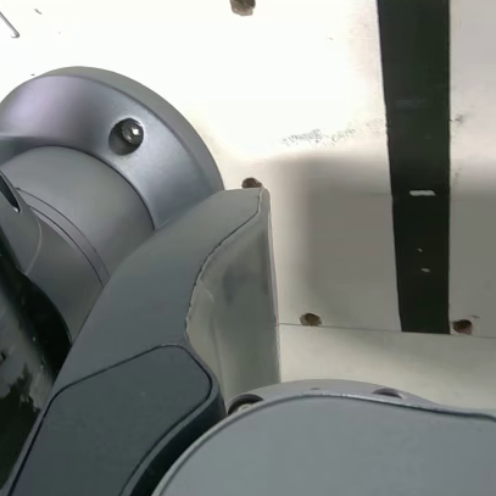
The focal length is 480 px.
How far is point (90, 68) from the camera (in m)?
0.173
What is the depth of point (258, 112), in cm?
16.7
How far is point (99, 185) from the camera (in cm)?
16.2
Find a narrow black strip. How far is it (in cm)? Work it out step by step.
Location: (416, 127)
Endpoints: (387, 139), (449, 138)
Size in the image = sqrt((449 - 387)**2 + (139 - 138)**2) = 62 px
Physical size ~ 2.0 cm
Depth = focal length * physical size / size in the image = 480 * 2.0 / 62 = 15.5 cm
